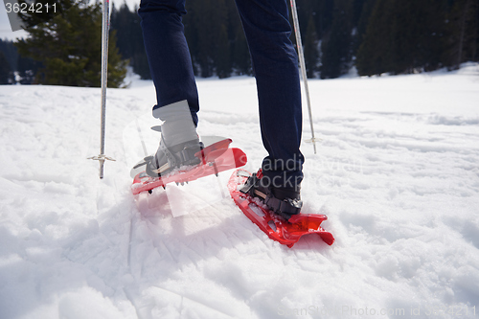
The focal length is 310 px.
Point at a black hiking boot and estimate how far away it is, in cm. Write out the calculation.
Location: (274, 195)
Edges: (246, 181), (300, 210)
Size in the image = √((300 − 246)² + (210 − 181)²) = 61 px
Physical size ≈ 16.3 cm
Distance from the camera = focal length × physical size / size in the image = 310 × 16.3 / 61 = 82.8 cm
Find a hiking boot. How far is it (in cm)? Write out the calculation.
Location: (174, 140)
Edges: (167, 172), (183, 101)
Size in the image = √((183 − 167)² + (172 − 101)²) = 73 px
Physical size ≈ 21.2 cm
Distance from the camera = focal length × physical size / size in the image = 310 × 21.2 / 73 = 90.0 cm
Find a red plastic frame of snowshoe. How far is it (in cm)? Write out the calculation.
Location: (206, 168)
Edges: (131, 189), (242, 151)
Size in the image = √((242 − 131)² + (189 − 151)²) = 117 px
Physical size ≈ 33.6 cm
Distance from the camera = focal length × physical size / size in the image = 310 × 33.6 / 117 = 89.0 cm
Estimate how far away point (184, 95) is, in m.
0.852
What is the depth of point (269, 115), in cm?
73.7
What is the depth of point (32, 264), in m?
0.630
